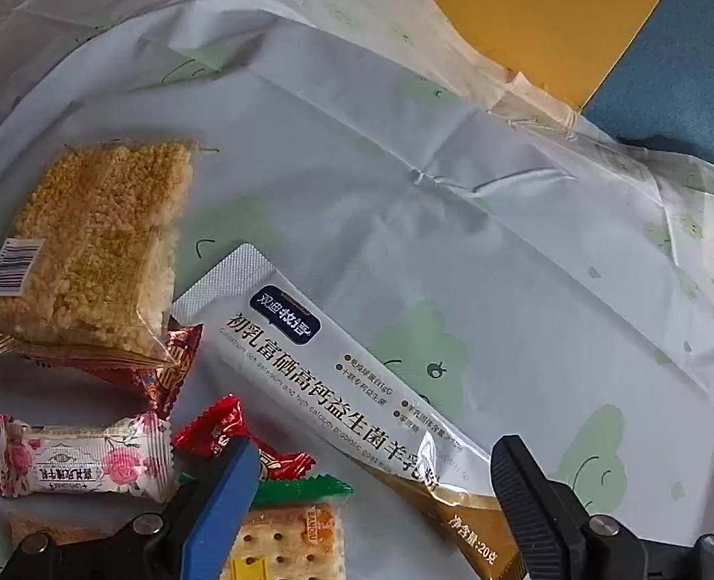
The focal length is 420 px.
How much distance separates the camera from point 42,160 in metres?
0.169

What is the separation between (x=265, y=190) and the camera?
0.183 m

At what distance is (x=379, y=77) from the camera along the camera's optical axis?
232mm

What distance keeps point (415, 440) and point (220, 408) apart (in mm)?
71

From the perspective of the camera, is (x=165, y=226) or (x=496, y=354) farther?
(x=496, y=354)

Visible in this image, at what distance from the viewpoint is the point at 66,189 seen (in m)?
0.139

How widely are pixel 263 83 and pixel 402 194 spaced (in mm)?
97

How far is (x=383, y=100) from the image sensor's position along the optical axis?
221mm

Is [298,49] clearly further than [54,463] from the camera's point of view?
Yes

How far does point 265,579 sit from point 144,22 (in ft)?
1.047

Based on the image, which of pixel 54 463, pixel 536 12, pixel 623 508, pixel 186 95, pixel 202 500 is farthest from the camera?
pixel 536 12

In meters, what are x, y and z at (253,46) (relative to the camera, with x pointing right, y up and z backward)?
(-0.064, 0.151, -0.221)

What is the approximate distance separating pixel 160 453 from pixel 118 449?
15 mm

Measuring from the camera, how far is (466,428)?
15.6 cm

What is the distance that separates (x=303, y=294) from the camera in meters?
0.167

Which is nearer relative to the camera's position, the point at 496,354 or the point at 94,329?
the point at 94,329

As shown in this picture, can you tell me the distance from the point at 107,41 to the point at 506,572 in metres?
0.362

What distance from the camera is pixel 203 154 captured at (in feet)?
0.604

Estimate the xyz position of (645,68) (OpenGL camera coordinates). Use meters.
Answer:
(0.453, 0.372, -0.483)

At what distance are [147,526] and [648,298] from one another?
0.255 meters

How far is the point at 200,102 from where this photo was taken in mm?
193

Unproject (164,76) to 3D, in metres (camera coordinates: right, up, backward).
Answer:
(-0.113, 0.128, -0.205)

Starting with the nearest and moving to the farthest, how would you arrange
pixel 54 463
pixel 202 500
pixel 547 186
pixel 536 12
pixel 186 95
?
pixel 202 500 → pixel 54 463 → pixel 186 95 → pixel 547 186 → pixel 536 12
